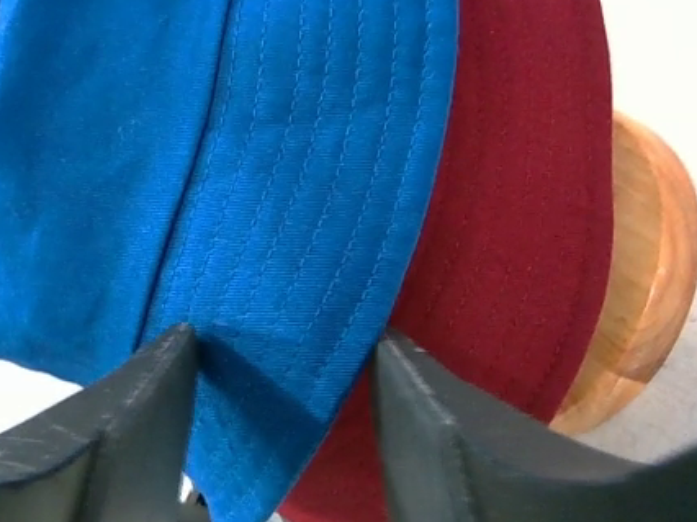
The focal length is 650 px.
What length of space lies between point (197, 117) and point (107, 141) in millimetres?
25

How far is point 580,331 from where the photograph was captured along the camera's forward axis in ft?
0.57

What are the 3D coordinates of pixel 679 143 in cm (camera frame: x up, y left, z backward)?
(4.6, -12.8, -26.1)

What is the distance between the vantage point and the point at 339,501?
0.17 m

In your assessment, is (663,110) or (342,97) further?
(663,110)

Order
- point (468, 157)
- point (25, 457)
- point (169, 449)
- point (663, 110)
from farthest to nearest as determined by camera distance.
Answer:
1. point (663, 110)
2. point (468, 157)
3. point (169, 449)
4. point (25, 457)

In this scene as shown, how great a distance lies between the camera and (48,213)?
0.15 meters

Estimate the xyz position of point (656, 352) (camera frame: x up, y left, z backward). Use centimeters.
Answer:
(-3.2, -10.8, -23.8)

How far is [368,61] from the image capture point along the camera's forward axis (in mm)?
141

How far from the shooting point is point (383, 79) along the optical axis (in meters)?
0.14

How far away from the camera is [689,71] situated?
0.27m

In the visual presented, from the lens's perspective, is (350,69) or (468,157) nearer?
(350,69)

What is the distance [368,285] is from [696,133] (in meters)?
0.18

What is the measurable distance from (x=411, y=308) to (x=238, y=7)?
8.3cm

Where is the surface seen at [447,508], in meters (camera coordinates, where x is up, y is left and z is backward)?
(-0.026, -0.010, -0.070)

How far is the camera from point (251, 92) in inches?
5.78

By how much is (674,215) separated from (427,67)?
14.4 centimetres

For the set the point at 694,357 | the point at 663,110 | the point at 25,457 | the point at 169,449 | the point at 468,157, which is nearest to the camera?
the point at 25,457

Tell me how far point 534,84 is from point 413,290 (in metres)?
0.06

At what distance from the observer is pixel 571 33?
177mm

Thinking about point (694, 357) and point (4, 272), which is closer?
point (4, 272)

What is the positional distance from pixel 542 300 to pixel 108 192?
11.2 centimetres

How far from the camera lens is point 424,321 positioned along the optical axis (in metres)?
0.16
